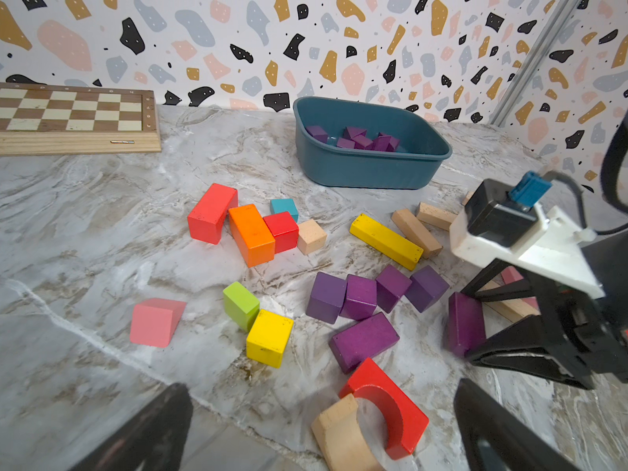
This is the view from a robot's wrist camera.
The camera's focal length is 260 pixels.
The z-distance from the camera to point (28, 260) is 24 centimeters.
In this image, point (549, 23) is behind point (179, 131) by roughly 23 centimeters.
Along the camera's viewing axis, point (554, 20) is 64 centimeters out.
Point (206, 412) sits 19 centimeters from the camera.
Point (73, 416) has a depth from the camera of 17 centimeters.
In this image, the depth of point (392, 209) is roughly 39 centimeters.
